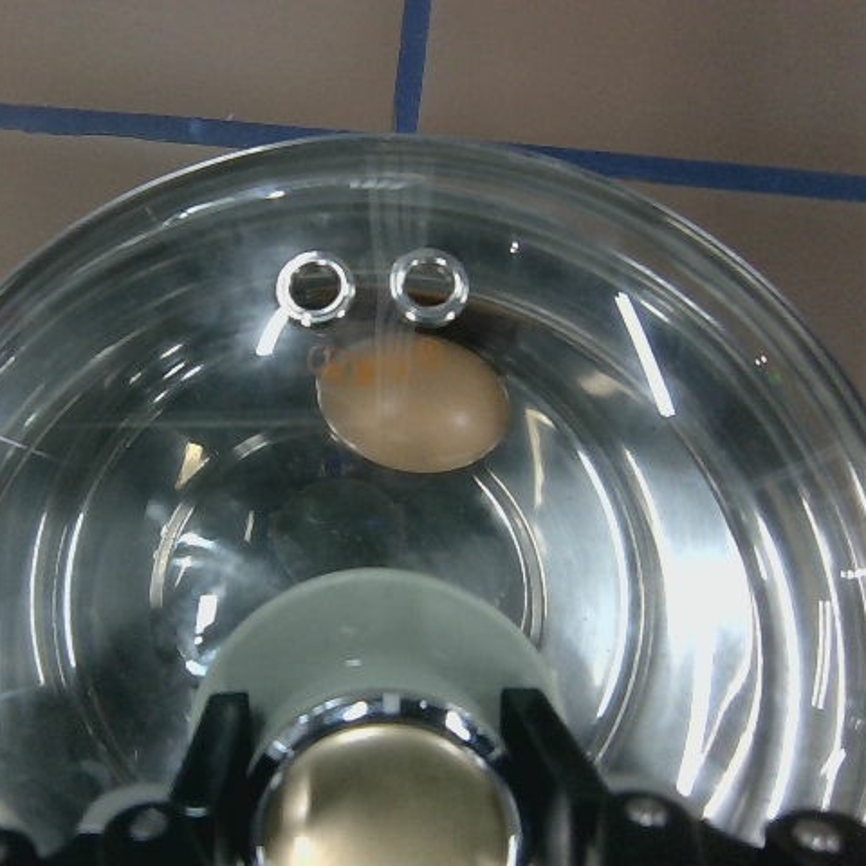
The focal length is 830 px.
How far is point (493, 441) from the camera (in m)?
0.264
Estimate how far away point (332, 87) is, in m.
0.311
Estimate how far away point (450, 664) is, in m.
0.155
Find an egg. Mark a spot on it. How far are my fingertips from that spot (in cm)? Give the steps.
Where the fingertips would meet: pixel (374, 741), depth ~ 16.0 cm
Egg: pixel (412, 401), depth ~ 25.9 cm
Forward = object depth - fingertip depth = 25.9 - 16.0 = 9.9 cm
Right of the fingertips ~ 1.9 cm
Down from the fingertips ~ -6.8 cm
Straight-line distance = sqrt(forward**2 + right**2 + down**2) = sqrt(9.9**2 + 1.9**2 + (-6.8)**2) = 12.2 cm
